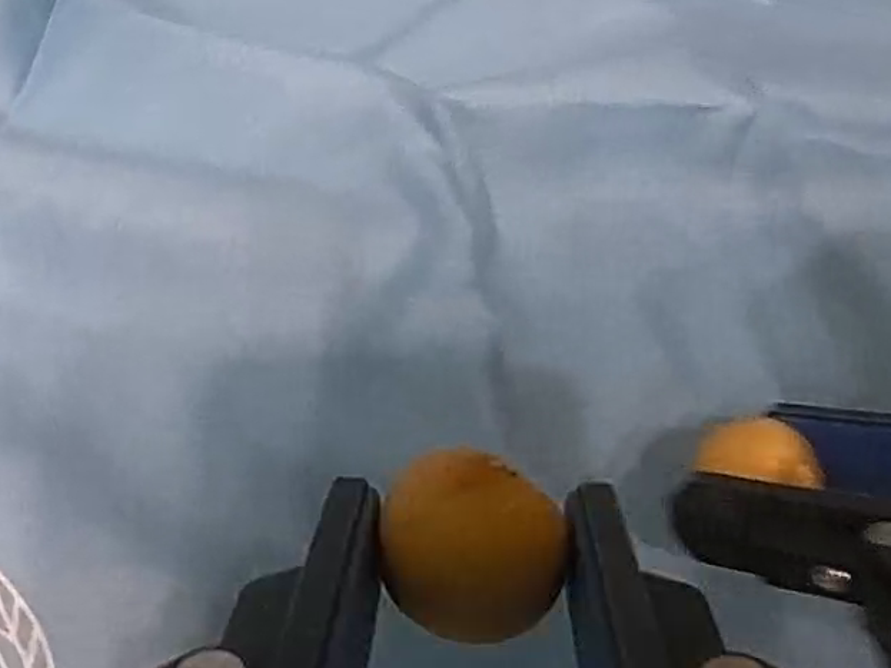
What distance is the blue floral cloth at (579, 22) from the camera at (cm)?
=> 28.2 centimetres.
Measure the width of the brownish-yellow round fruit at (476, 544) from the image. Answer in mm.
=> 23 millimetres.
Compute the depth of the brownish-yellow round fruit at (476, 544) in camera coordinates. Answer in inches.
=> 4.1 inches.
